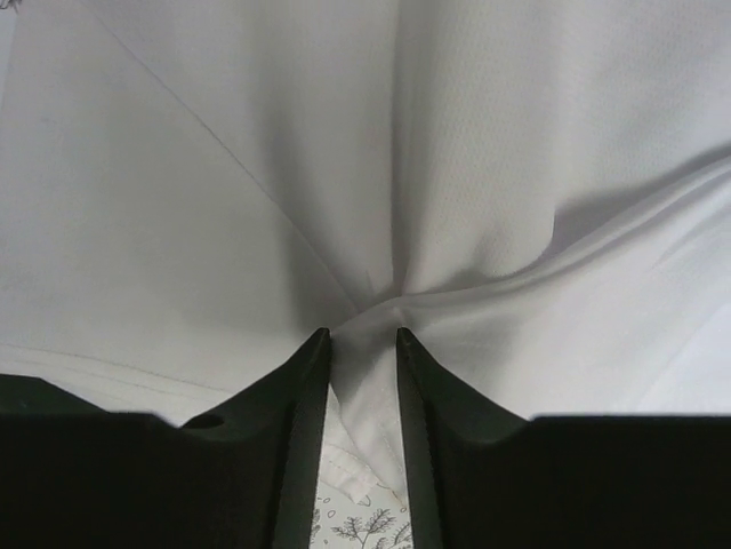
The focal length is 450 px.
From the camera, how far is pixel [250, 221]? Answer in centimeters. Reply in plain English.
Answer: From the viewpoint of this photo, pixel [250, 221] is 13.2 centimeters away.
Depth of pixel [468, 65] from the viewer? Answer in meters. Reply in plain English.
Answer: Looking through the camera, pixel [468, 65] is about 0.109 meters away.
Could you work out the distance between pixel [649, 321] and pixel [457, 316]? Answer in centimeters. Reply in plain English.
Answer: In the real scene, pixel [649, 321] and pixel [457, 316] are separated by 7.3 centimeters, point to point.
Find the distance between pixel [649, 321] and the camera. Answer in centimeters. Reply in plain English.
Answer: From where the picture was taken, pixel [649, 321] is about 15.8 centimeters away.
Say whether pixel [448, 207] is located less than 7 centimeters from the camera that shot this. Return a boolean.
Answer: False
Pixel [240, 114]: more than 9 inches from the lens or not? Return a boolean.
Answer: False
